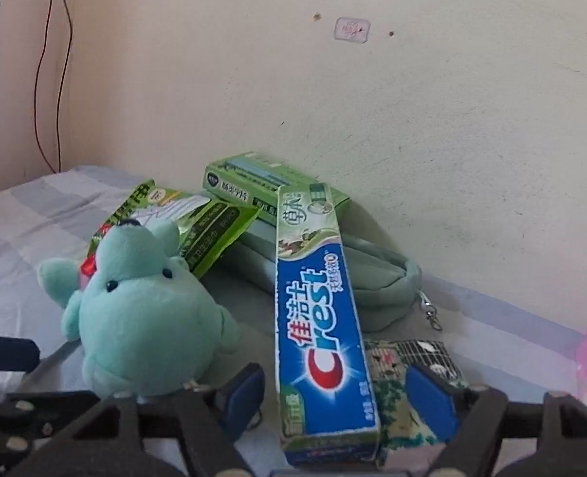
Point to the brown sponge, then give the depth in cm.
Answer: This image doesn't seem to have a brown sponge in it.
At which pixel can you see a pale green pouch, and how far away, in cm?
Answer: (379, 283), 22.3 cm
